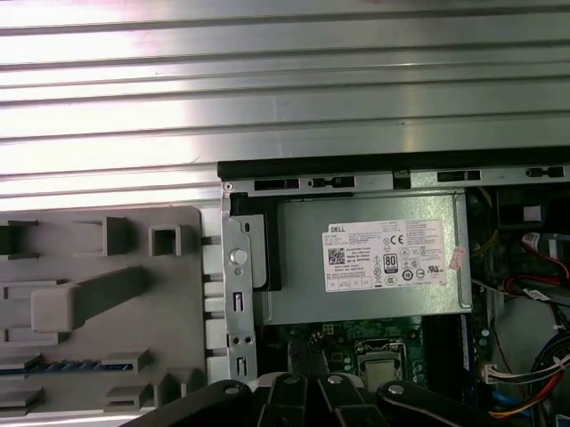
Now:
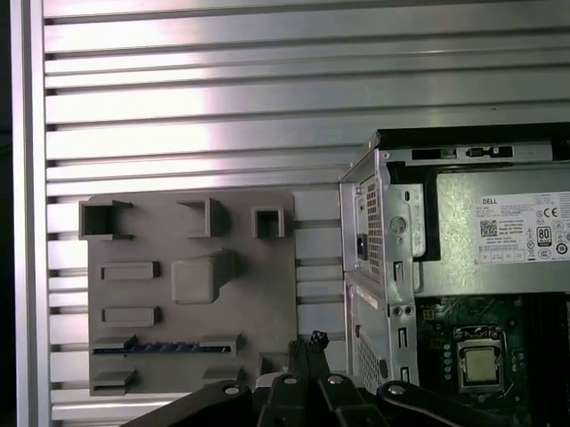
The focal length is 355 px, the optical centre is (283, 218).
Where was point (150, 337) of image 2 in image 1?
[59, 355]
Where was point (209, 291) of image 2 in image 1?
[69, 320]
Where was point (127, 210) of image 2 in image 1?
[35, 228]
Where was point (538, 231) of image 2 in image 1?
[385, 258]
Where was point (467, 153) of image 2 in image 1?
[309, 183]
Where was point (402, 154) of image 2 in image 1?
[244, 185]
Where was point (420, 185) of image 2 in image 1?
[261, 216]
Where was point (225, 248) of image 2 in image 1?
[131, 265]
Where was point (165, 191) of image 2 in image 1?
[72, 208]
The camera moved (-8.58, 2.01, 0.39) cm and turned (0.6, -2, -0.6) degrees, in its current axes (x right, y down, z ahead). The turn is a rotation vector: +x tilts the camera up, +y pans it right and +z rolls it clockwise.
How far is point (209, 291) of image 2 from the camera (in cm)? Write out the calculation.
Same point in image 1: (69, 320)
Lens distortion: small
With the camera's turn undone = (69, 320) rotated by (-0.6, 2, 0.6) degrees = (84, 320)
Disparity in x = 84 - 209 = -125 px
Pixels from centre = 84 - 283 = -199 px
Depth = (focal length * move right - pixels from centre * move ahead) / disparity = (355 * (-8.58) - (-199) * 0.39) / (-125) = (-3045.9 - (-77.61)) / (-125) = -2968.29 / (-125) = 23.7 cm
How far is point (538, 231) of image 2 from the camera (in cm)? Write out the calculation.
Same point in image 1: (385, 258)
Lens distortion: small
With the camera's turn undone = (385, 258) rotated by (-0.6, 2, 0.6) degrees = (398, 263)
Disparity in x = 398 - 538 = -140 px
Pixels from centre = 398 - 283 = 115 px
Depth = (focal length * move right - pixels from centre * move ahead) / disparity = (355 * (-8.58) - 115 * 0.39) / (-140) = (-3045.9 - 44.85) / (-140) = -3090.75 / (-140) = 22.1 cm
